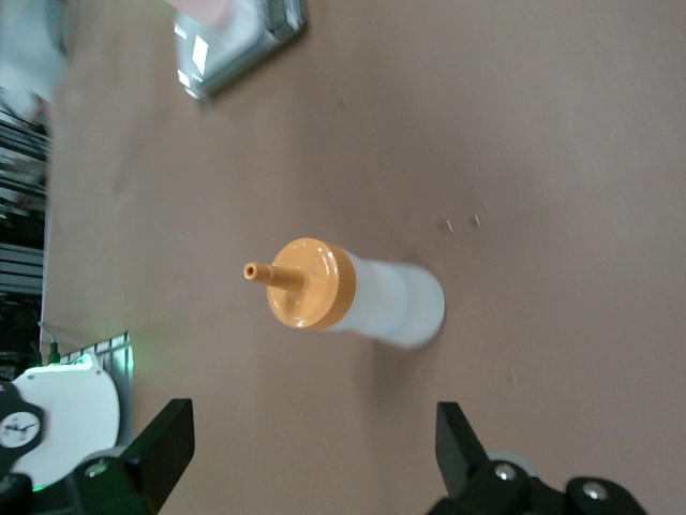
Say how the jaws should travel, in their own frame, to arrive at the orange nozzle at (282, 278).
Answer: Left: 24 millimetres, up: 40 millimetres and forward: 78 millimetres.
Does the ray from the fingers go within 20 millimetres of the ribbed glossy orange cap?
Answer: No.
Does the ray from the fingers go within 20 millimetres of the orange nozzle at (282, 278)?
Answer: No.
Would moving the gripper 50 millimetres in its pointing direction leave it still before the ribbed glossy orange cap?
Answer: Yes.
